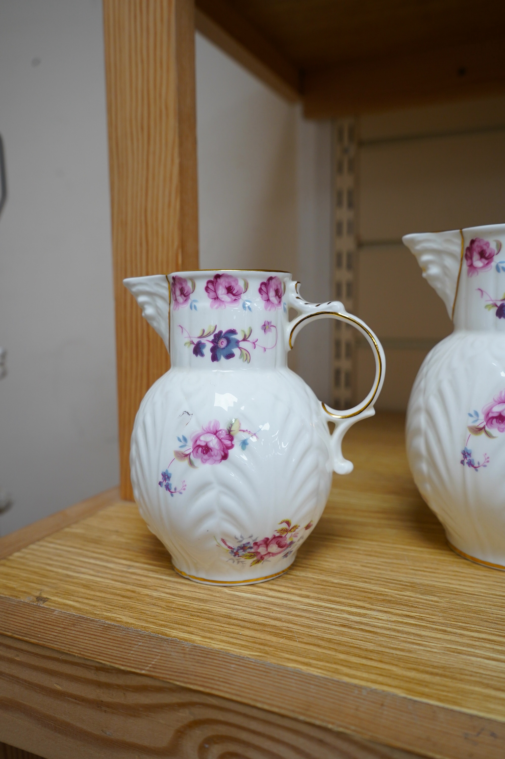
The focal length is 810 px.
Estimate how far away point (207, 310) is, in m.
0.421
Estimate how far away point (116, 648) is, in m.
0.373
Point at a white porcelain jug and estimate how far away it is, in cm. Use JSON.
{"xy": [236, 423], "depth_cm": 40.4}
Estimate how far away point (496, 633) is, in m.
0.380
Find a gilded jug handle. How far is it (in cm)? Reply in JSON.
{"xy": [380, 367], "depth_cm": 43.2}
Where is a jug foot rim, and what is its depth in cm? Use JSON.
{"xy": [231, 582], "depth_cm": 42.7}
